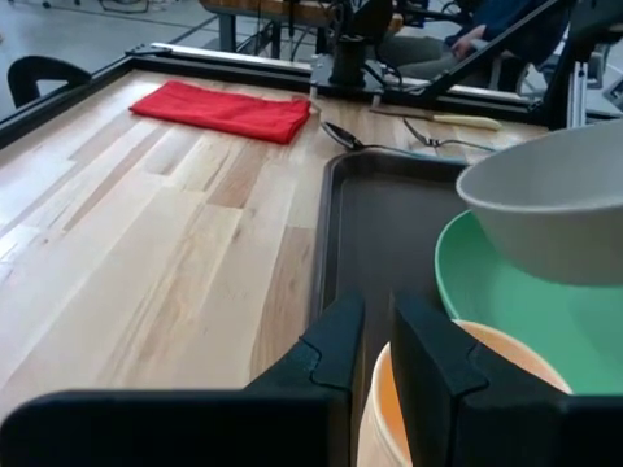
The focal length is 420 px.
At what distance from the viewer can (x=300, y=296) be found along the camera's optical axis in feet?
1.095

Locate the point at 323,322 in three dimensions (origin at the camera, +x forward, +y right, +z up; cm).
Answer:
(8.4, 0.3, -1.8)

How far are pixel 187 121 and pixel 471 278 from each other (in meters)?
0.429

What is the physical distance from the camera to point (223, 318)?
310 mm

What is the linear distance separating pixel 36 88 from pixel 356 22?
18.35 inches

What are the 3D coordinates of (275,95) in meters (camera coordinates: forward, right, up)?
(0.720, -0.059, 0.234)

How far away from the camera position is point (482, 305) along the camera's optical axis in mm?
327

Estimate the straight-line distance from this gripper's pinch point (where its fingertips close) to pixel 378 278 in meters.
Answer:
0.250

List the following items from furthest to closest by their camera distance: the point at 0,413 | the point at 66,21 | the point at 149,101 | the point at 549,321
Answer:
the point at 66,21
the point at 149,101
the point at 549,321
the point at 0,413

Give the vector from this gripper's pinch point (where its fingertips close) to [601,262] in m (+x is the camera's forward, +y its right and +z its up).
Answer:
(0.108, 0.140, 0.004)

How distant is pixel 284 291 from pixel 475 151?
0.414m

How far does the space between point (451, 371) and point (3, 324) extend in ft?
1.059

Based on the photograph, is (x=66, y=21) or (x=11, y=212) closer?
(x=11, y=212)

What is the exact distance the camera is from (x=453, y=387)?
6.2 cm

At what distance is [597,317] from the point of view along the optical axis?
330 millimetres

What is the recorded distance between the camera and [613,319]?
12.88 inches

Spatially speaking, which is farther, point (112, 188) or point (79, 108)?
point (79, 108)

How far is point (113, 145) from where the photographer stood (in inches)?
20.31

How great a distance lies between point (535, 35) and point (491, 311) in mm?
567

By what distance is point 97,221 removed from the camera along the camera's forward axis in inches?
15.45

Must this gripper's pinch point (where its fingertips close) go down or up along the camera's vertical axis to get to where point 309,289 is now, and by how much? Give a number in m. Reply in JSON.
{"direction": "down", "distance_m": 0.026}

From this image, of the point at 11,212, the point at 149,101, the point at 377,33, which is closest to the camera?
the point at 11,212

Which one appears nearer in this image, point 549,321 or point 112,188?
point 549,321

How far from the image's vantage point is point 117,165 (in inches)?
18.87

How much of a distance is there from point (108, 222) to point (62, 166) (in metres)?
0.126

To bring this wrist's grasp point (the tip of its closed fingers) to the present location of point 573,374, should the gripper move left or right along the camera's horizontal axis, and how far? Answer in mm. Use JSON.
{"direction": "right", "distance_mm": 166}

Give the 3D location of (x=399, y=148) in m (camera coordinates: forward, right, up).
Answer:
(0.584, 0.124, 0.119)
